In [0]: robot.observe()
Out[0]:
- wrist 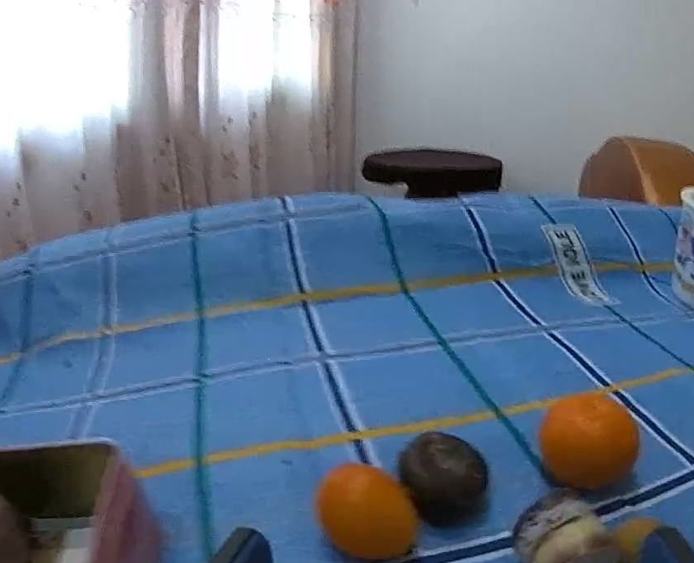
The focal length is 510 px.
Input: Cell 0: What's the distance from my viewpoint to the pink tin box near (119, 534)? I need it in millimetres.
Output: The depth is 147 millimetres.
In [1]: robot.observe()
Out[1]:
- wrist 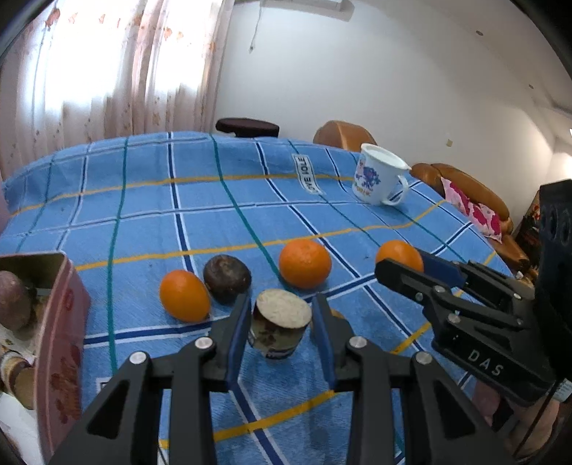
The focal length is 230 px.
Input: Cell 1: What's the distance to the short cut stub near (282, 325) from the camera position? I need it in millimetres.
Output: About 103 millimetres from the camera.
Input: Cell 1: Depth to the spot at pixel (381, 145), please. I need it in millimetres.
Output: I'd say 2282 millimetres.
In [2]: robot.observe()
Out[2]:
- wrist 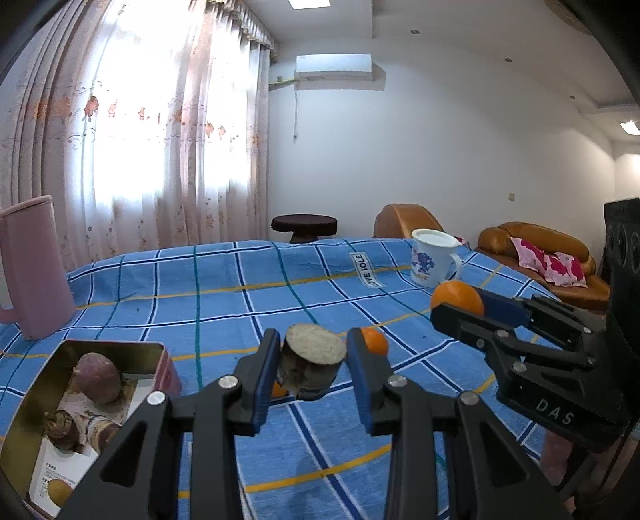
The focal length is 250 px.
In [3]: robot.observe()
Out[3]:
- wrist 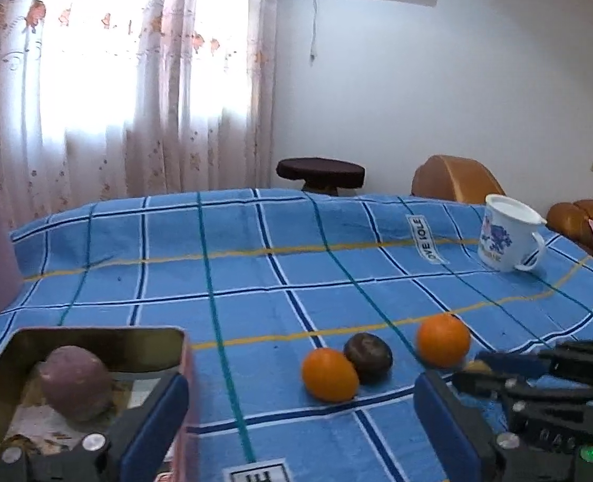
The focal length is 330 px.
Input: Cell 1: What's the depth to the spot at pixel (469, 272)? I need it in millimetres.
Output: I'd estimate 126 millimetres.
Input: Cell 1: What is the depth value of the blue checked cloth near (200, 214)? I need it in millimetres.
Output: That's 254 millimetres.
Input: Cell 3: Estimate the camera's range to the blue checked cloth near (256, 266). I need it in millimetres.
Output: I'd say 371 millimetres.
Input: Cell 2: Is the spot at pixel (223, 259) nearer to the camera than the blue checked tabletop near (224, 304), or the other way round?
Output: the blue checked tabletop near (224, 304)
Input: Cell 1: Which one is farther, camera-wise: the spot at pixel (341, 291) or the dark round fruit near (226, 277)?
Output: The spot at pixel (341, 291).
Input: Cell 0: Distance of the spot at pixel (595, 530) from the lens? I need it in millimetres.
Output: Close to 139 millimetres.
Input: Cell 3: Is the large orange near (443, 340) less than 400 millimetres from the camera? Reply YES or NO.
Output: YES
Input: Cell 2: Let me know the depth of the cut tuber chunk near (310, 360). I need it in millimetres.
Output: About 105 millimetres.
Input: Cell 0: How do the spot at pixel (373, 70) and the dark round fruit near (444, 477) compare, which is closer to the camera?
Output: the dark round fruit near (444, 477)
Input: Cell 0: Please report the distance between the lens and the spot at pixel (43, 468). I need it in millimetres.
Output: 178 millimetres or so.
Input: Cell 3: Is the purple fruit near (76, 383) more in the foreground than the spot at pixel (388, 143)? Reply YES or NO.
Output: YES
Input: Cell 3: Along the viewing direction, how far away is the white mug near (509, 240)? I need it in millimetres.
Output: Approximately 397 millimetres.
